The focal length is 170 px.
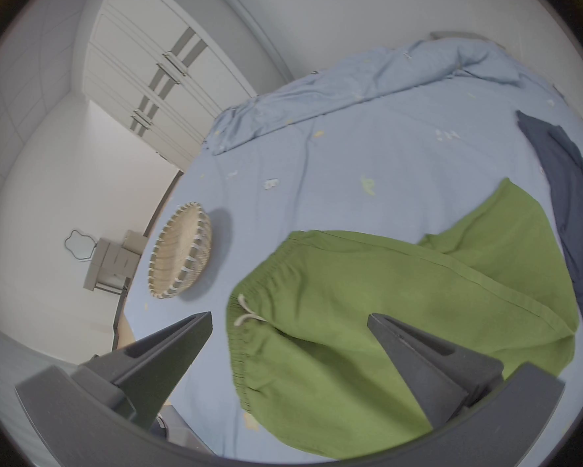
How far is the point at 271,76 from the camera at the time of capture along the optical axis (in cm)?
100.9

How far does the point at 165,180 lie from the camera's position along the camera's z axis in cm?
276.9

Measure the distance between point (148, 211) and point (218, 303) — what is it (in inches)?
134.03

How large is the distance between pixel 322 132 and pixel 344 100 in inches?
5.80

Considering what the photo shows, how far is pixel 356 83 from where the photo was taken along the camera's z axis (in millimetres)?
385

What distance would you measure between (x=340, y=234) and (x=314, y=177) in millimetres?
159

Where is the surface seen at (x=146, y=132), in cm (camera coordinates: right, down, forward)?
(-156.5, -110.3, 132.1)

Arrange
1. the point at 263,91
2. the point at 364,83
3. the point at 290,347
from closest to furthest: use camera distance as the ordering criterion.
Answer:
the point at 290,347
the point at 364,83
the point at 263,91

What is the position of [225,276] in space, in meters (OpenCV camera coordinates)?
(-0.143, 0.093, 0.352)

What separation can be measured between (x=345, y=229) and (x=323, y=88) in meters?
0.50

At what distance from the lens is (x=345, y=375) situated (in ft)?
0.50

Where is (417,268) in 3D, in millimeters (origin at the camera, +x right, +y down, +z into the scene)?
(140, 39, 163)

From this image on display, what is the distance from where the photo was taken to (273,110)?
56.7 cm

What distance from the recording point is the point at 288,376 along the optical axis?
0.17 m

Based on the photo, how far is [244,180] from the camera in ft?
1.63

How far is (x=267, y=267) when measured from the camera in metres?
0.26

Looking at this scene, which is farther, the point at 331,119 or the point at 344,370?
the point at 331,119

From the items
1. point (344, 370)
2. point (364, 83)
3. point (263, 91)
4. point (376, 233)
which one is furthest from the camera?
point (263, 91)

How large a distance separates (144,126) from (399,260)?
227.5cm

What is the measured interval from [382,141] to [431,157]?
0.346 ft

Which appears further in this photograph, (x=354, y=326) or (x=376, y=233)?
(x=376, y=233)

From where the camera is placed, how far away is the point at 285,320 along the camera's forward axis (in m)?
0.21

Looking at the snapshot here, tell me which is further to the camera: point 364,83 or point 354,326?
point 364,83
